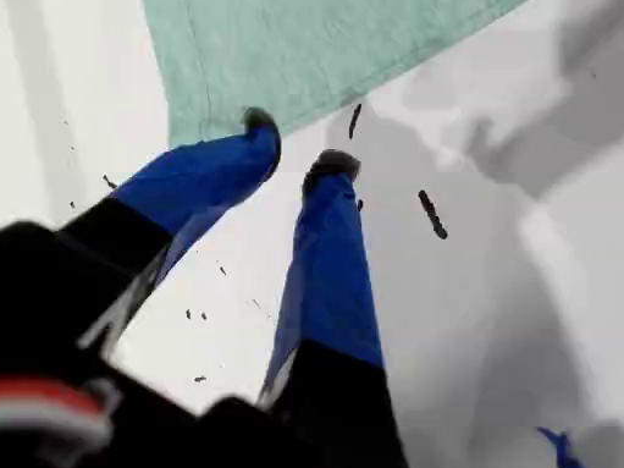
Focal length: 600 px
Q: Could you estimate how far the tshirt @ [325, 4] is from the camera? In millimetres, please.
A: Somewhere near 177 millimetres.
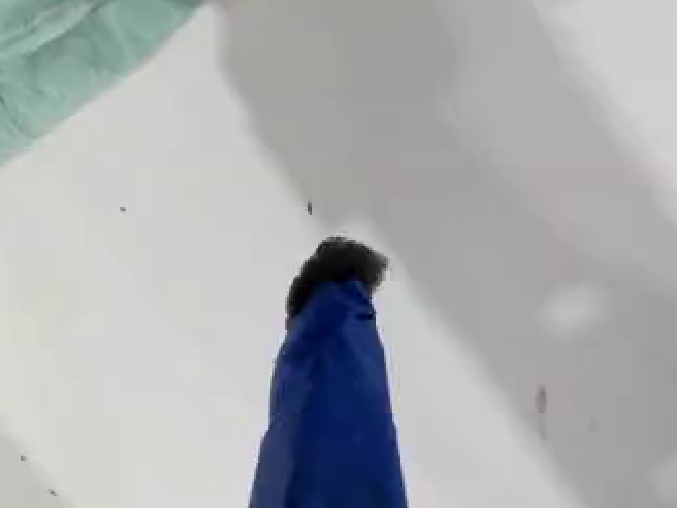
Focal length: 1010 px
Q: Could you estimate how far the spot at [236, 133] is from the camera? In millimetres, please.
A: Somewhere near 217 millimetres.
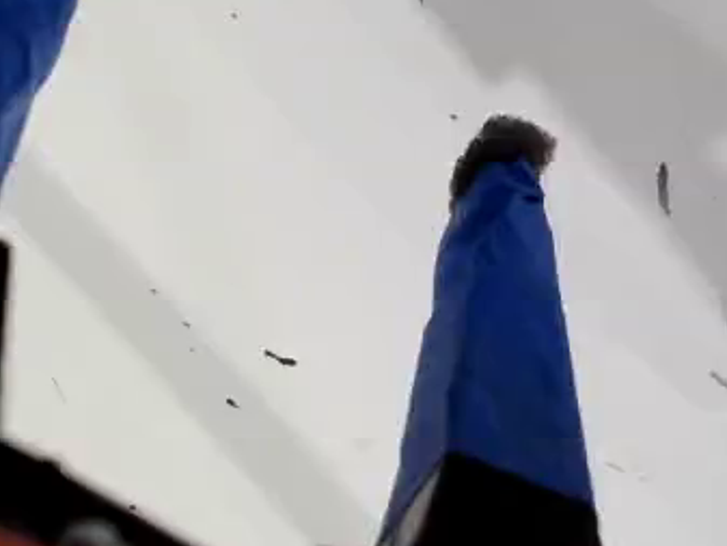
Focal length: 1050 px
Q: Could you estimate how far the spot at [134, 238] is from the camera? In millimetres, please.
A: Somewhere near 315 millimetres.
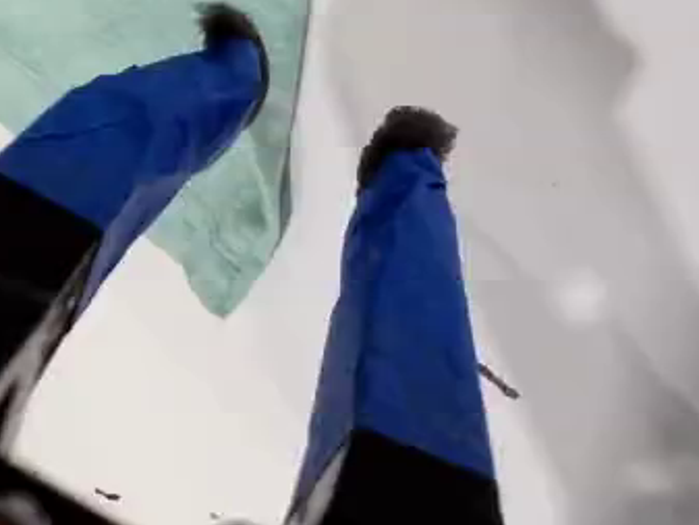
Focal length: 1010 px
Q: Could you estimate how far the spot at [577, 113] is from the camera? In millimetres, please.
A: Somewhere near 215 millimetres.
